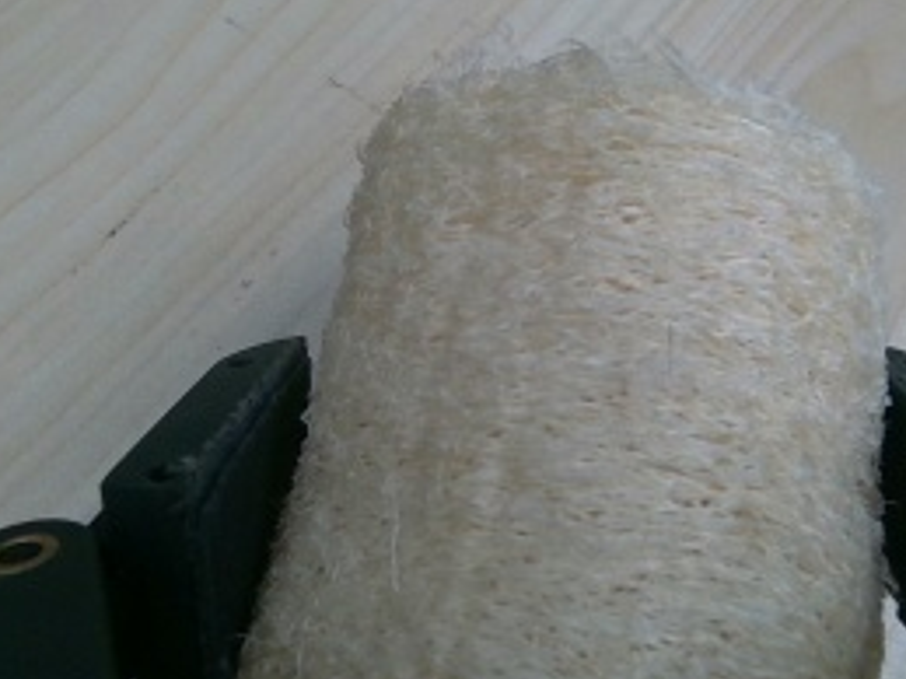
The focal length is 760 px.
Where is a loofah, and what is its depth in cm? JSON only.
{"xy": [575, 579], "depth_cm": 5.8}
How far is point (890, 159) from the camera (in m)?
0.14
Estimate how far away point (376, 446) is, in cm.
6.8
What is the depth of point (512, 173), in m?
0.07
